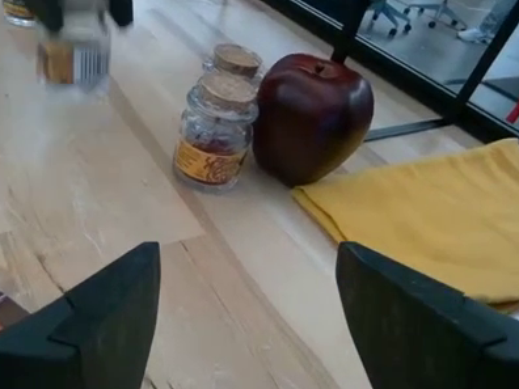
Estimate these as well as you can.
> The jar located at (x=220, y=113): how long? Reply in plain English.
The maximum extent of the jar located at (x=220, y=113) is roughly 6.4 centimeters.
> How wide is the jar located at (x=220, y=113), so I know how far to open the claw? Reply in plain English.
The jar located at (x=220, y=113) has a width of 3.8 centimeters.
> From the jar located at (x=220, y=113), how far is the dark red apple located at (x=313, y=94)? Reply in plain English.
Measured in 3D, the distance from the jar located at (x=220, y=113) to the dark red apple located at (x=313, y=94) is 5.1 centimeters.
